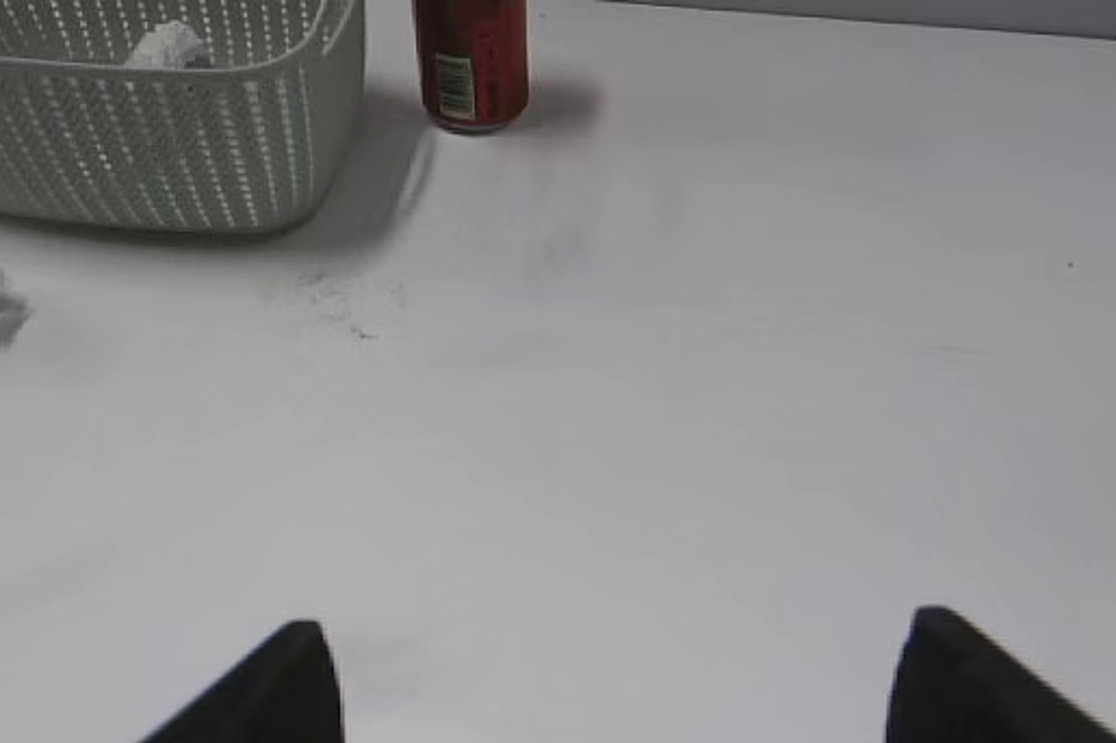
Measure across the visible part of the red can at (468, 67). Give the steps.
Real span: about 5.3 cm
Edges: (419, 67), (527, 67)
Span in pixels = 527 - 419 = 108 px
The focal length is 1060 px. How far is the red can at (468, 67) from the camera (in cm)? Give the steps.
Depth = focal length * real span / span in pixels = 1060 * 5.3 / 108 = 52.0 cm
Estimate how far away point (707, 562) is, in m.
0.381
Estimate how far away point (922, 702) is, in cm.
11.1
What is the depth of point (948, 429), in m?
0.426
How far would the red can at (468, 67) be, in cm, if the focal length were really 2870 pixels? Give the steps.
Depth = focal length * real span / span in pixels = 2870 * 5.3 / 108 = 140.8 cm
